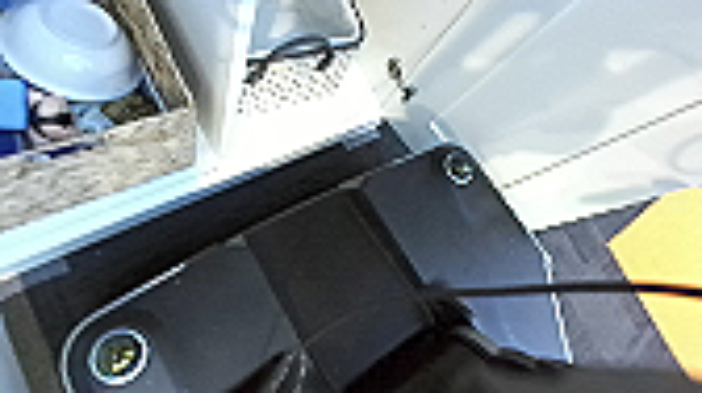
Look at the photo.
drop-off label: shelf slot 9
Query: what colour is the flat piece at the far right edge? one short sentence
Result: It's orange-yellow.
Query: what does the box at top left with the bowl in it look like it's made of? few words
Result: Woven natural fibre
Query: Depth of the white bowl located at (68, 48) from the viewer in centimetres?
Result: 54
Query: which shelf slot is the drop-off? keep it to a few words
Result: Shelf slot 9
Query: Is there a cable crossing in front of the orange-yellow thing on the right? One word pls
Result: Yes
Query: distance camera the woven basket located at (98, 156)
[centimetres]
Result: 47
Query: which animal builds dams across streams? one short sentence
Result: Beavers build dams across streams.
